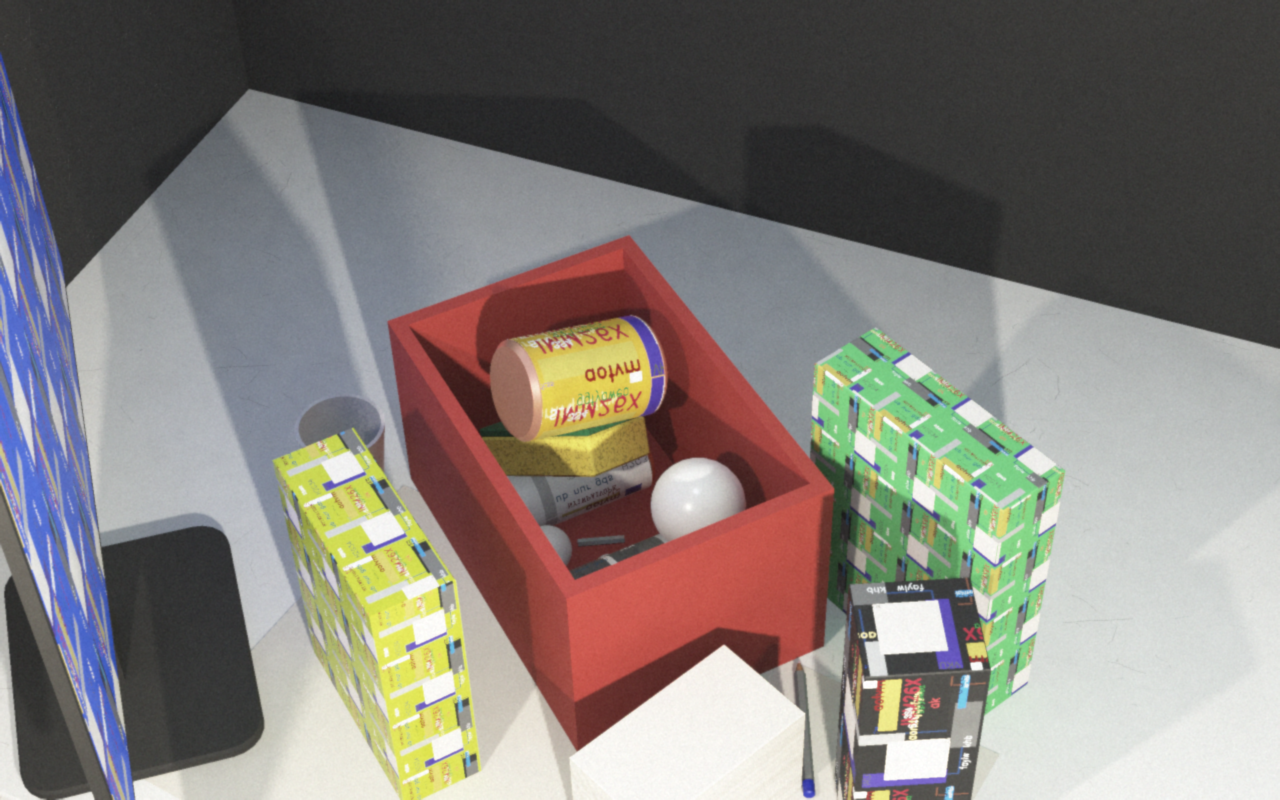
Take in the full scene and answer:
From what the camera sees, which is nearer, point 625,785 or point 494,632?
point 625,785

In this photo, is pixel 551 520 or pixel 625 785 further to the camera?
pixel 551 520

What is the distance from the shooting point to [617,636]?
4.517ft

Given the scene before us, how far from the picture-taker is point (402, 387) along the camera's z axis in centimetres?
154.6

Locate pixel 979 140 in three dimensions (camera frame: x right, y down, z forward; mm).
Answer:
(279, -213, 1697)

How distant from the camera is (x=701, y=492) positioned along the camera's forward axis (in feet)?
4.669

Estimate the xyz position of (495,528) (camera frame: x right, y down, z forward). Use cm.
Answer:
(-10.0, 8.9, 143.4)

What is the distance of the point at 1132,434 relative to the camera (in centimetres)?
165.2

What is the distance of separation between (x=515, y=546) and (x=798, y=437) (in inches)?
13.44

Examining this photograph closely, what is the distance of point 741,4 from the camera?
1.702 m

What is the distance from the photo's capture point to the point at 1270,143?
5.210 ft

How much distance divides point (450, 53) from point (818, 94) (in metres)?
0.354

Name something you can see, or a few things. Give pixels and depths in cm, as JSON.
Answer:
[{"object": "box", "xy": [380, 614], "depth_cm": 127.4}]

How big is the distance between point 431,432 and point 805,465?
287mm

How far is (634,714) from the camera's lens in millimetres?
1361

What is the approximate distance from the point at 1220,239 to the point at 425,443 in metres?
0.661

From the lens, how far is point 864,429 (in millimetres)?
1383
